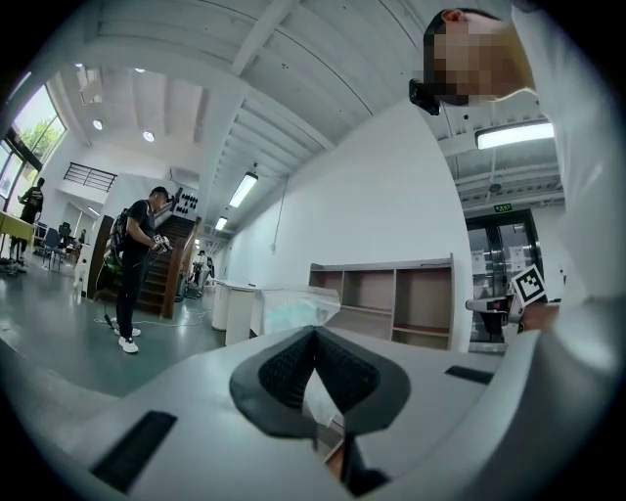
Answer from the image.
- How much distance separates the camera from the point at column 303, row 140 (centimetres)? Format: JSON
- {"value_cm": 168}
- What's the z-distance of the point at column 343, row 150 from the camera (centimetres)? Format: JSON
- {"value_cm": 139}
- Please give distance of the point at column 303, row 140 from the point at column 338, row 127. Use centimetres. Format: JSON
- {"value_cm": 51}
- how far away is the point at column 343, row 150 from the point at column 204, row 226
Use centimetres. Format: JSON
- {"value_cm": 515}
